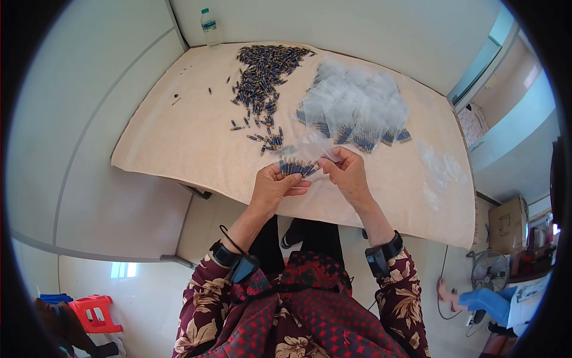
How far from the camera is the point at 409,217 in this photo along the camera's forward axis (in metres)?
0.382

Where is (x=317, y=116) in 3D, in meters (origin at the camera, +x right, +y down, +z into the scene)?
(0.083, -0.177, 0.463)

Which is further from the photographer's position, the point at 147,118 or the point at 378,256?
the point at 147,118

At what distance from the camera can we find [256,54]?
22.92 inches

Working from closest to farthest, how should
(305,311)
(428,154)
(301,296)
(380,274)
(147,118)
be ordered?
(305,311) < (380,274) < (301,296) < (428,154) < (147,118)

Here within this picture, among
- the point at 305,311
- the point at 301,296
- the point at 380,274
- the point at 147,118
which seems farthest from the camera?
the point at 147,118

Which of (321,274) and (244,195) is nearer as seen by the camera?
(244,195)

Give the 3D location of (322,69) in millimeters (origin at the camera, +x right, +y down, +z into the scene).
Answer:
(126, -391, 539)

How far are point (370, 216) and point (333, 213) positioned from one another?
0.104 metres

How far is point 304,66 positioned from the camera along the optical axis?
0.570m

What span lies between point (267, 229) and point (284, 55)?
644 mm

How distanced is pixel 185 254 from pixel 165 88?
102.2 cm

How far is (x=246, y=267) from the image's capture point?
0.995 ft

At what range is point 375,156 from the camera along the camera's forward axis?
0.441 m

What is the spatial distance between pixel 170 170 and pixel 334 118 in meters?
0.469

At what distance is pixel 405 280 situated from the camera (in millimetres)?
272

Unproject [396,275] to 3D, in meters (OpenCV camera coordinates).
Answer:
(0.222, 0.185, 0.284)

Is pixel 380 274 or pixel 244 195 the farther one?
pixel 244 195

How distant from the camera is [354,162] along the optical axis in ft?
1.022

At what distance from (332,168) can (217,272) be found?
0.293 m

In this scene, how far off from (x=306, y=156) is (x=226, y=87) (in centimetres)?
37.0

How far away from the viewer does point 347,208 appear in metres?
0.397

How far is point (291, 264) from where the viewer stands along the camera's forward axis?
0.518 meters
